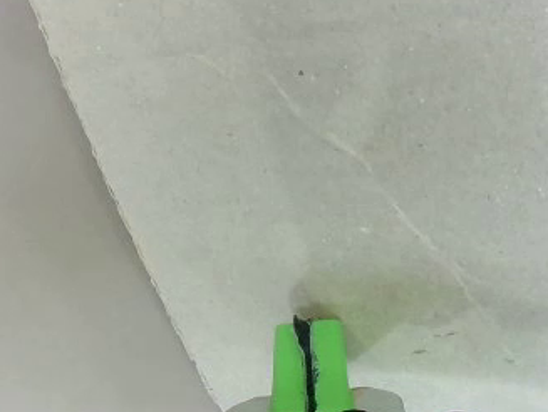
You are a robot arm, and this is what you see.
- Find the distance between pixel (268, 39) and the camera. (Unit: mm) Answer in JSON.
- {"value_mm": 106}
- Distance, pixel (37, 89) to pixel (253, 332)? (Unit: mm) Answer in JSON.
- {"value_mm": 112}
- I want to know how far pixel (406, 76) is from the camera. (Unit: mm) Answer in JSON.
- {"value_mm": 104}
